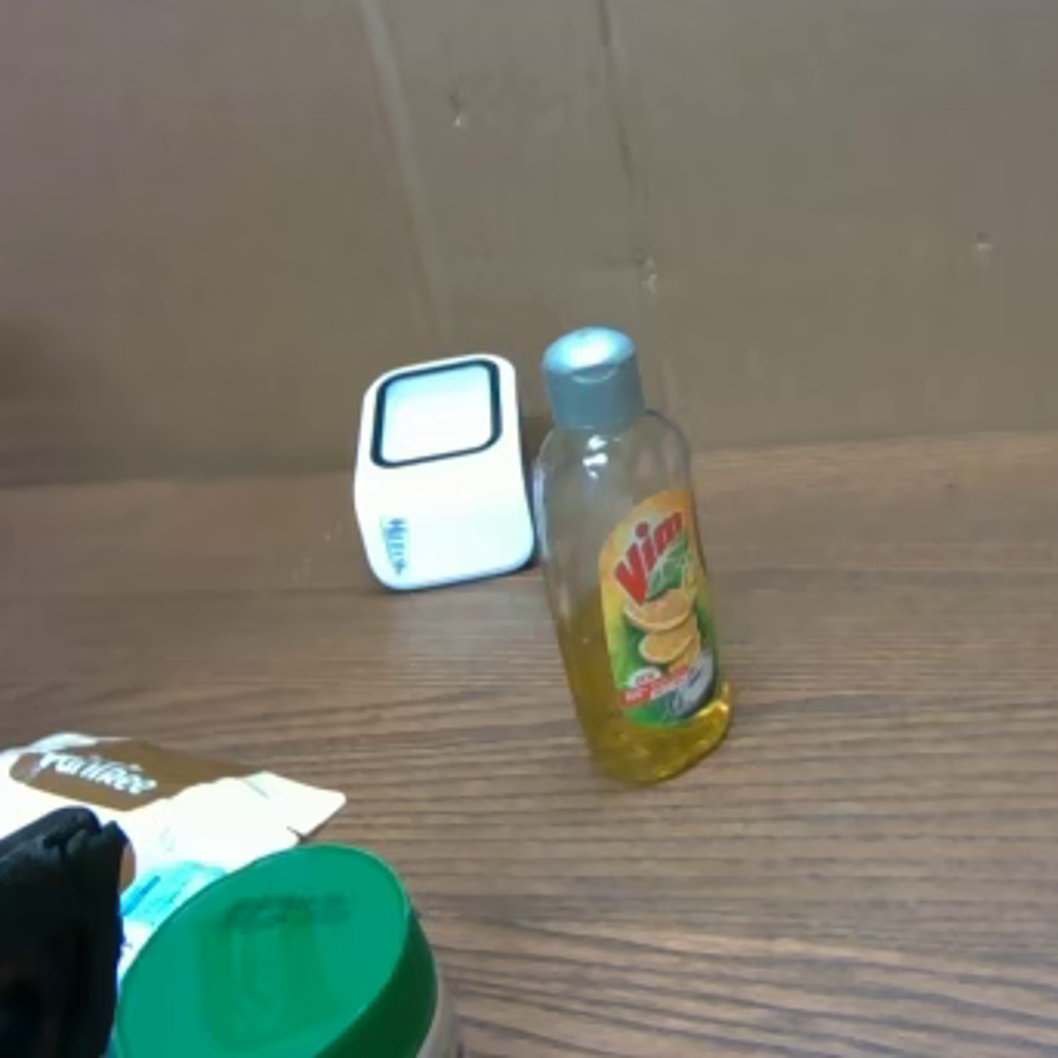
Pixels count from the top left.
How much does the yellow bottle at pixel (612, 470) measure along its longest side? Give it in centimeters. Reply in plain English.
=> The real-world length of the yellow bottle at pixel (612, 470) comes to approximately 16.6 centimeters.
What does the yellow bottle at pixel (612, 470) measure across? Give it in centimeters. Reply in plain English.
=> To fit around the yellow bottle at pixel (612, 470), the fingers should spread 5.5 centimeters.
How far away does the yellow bottle at pixel (612, 470) sit from the point where this was shot? Give it in centimeters. Reply in plain English.
=> From the lens, the yellow bottle at pixel (612, 470) is about 33.0 centimeters away.
